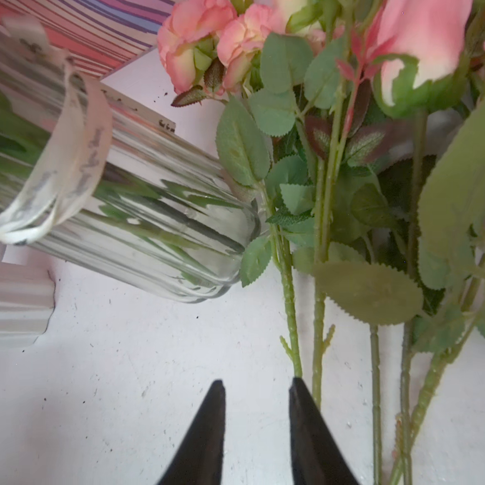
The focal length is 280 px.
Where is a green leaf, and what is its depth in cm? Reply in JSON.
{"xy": [377, 294], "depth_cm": 13.7}
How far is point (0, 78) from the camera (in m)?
0.086
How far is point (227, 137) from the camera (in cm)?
18.2
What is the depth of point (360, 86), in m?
0.160
